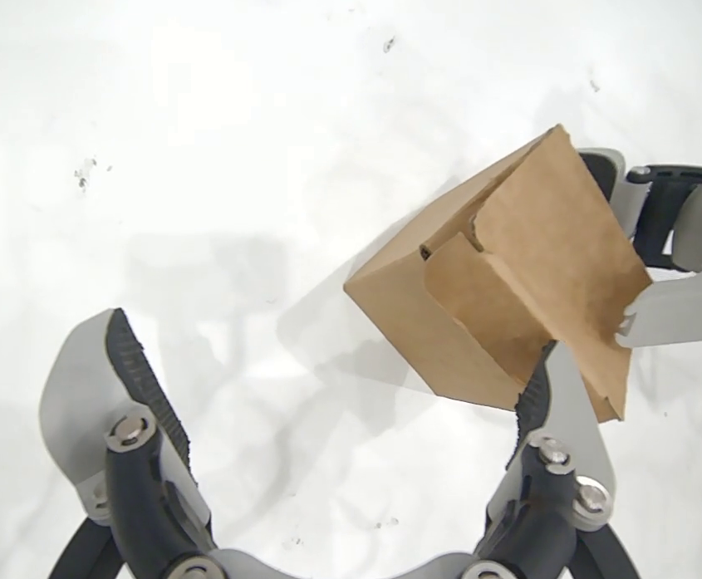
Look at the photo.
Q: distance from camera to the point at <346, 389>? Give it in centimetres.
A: 19.9 centimeters
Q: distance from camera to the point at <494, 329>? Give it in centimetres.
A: 14.0 centimeters
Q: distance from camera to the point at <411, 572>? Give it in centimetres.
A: 5.8 centimeters
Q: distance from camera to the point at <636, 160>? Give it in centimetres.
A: 29.7 centimeters
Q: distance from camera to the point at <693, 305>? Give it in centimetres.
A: 13.3 centimeters
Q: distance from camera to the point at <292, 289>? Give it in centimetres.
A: 19.7 centimeters
